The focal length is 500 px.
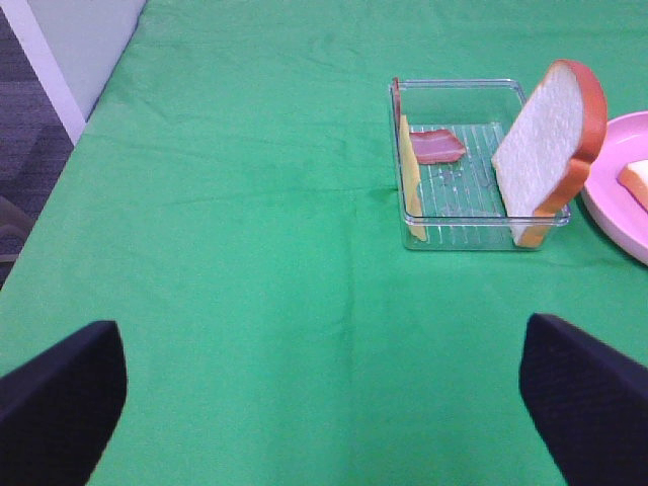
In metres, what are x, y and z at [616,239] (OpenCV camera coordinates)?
(0.248, 0.016, 0.426)

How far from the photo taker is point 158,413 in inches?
13.95

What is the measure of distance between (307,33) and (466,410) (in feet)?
1.694

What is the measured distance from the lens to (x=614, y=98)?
57.3 cm

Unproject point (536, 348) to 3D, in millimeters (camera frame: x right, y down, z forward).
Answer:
(49, 29, 114)

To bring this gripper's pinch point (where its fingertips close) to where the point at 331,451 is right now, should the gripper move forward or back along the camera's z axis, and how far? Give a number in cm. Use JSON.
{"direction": "forward", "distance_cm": 21.6}

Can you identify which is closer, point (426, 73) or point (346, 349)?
point (346, 349)

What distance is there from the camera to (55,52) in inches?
20.10

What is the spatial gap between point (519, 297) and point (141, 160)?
387 mm

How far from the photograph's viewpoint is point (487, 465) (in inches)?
12.96

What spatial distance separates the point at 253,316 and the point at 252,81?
322mm

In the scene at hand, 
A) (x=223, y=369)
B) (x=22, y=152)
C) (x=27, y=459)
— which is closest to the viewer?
(x=27, y=459)

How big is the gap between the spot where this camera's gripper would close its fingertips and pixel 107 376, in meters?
0.048

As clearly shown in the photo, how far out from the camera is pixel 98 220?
0.469 metres

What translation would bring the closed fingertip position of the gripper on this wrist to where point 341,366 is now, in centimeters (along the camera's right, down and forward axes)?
(1.5, 7.7, 25.3)

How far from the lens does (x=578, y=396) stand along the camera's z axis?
0.324ft

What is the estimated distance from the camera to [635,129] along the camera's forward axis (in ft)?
1.665

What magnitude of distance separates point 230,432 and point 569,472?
0.284 m

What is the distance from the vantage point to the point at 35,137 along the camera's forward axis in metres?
1.524

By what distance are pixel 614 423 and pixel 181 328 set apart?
0.351 m

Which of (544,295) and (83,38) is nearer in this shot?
(544,295)

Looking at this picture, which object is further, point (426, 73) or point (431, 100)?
point (426, 73)

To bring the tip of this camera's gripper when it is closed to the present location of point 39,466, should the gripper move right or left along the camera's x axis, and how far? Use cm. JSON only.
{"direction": "left", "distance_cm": 4.9}

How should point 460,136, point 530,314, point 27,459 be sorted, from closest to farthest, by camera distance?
point 27,459 → point 530,314 → point 460,136

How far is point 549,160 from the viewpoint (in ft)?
1.302

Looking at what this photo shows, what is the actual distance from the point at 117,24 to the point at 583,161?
1.839ft

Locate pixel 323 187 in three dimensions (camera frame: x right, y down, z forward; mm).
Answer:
(1, -32, 492)
